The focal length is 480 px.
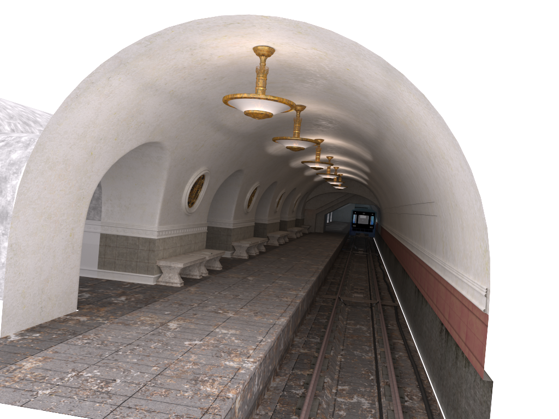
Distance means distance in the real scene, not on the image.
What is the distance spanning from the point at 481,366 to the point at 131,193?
7620mm

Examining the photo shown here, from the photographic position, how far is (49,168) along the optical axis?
6.33 m

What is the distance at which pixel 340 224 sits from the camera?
58938 millimetres

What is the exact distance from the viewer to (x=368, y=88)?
6781mm

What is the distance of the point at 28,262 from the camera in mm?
6321

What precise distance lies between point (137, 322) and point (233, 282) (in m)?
4.30

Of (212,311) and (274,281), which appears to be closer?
(212,311)

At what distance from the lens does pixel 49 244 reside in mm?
6714

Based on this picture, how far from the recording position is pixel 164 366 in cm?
544

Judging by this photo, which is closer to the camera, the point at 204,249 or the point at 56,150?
the point at 56,150

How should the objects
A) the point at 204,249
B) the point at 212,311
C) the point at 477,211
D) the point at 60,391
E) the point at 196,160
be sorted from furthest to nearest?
the point at 204,249 > the point at 196,160 > the point at 212,311 > the point at 477,211 > the point at 60,391

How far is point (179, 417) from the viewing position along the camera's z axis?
4.22m

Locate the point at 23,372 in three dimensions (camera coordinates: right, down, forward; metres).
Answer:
(-2.60, 1.66, 4.93)

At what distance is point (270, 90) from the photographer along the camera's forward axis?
8883mm

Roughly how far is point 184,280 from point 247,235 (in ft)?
24.0

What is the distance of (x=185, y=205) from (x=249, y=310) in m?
3.77

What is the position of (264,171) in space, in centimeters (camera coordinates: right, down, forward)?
(-54, -135, 1727)

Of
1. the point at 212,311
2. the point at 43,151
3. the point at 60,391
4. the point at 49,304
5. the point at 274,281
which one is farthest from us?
the point at 274,281

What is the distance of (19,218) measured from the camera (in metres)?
6.05

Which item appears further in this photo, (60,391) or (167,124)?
(167,124)

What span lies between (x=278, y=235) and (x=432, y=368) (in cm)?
1373

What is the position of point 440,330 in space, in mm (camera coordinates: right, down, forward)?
(2722, 2050, 8170)

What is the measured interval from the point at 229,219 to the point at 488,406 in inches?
468
